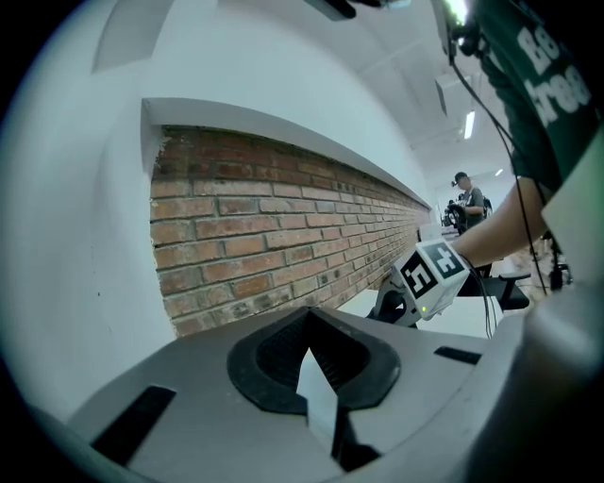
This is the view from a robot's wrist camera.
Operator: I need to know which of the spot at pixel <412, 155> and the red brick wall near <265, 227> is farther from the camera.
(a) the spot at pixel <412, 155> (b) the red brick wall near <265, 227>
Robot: a
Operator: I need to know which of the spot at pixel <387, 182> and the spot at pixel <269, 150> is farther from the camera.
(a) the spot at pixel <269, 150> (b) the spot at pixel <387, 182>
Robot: b
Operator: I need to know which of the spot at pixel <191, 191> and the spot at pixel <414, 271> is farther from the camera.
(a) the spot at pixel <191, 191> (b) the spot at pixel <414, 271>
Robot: a
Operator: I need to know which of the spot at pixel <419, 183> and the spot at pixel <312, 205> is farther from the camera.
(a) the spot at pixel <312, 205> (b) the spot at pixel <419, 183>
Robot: b
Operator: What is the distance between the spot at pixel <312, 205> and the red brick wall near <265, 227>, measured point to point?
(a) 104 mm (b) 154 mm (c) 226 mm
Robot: c
